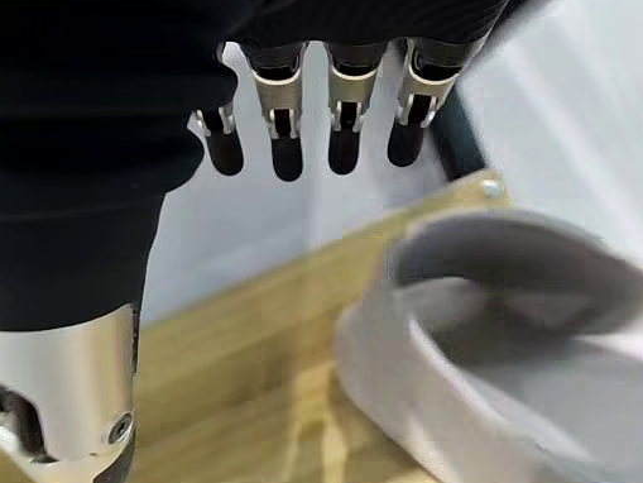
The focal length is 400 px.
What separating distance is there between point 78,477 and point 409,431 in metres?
0.12

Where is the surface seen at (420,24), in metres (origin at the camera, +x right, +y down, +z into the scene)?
(0.020, -0.043, 0.079)

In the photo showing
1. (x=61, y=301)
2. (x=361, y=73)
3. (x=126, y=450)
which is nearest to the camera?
(x=61, y=301)

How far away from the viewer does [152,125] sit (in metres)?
0.06

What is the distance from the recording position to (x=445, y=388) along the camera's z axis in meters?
0.13

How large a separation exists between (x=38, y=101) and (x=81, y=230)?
0.02 meters

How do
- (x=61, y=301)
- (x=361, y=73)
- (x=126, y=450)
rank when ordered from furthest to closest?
(x=361, y=73)
(x=126, y=450)
(x=61, y=301)

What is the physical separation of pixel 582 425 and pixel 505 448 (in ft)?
0.22

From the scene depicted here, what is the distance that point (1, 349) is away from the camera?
6.8 centimetres

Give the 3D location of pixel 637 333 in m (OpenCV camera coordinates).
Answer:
(0.140, 0.041, 0.177)

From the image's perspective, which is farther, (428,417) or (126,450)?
(428,417)

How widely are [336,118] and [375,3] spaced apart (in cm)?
8.4

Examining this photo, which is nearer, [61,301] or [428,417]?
[61,301]

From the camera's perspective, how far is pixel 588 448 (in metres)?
0.16

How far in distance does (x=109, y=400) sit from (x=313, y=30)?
0.279 ft

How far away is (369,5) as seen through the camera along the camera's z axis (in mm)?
73

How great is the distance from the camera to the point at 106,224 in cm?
6.5

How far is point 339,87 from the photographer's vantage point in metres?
0.14

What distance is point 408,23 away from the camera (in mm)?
79

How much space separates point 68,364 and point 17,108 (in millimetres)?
46

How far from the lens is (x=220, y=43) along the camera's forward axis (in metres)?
0.06

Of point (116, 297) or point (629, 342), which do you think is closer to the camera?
point (116, 297)

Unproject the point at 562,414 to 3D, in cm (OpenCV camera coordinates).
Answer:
(10.2, 7.3, 16.9)
